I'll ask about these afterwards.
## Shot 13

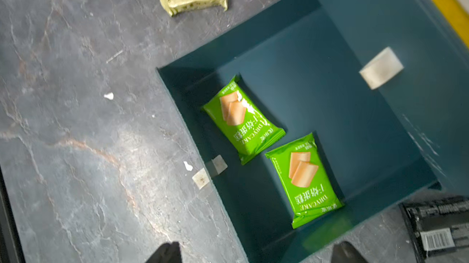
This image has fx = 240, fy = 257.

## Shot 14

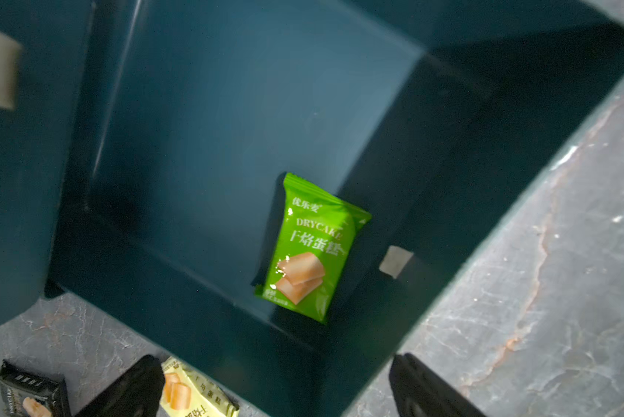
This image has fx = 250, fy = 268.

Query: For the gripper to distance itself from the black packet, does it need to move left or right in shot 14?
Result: Right
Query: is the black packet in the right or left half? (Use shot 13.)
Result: Right
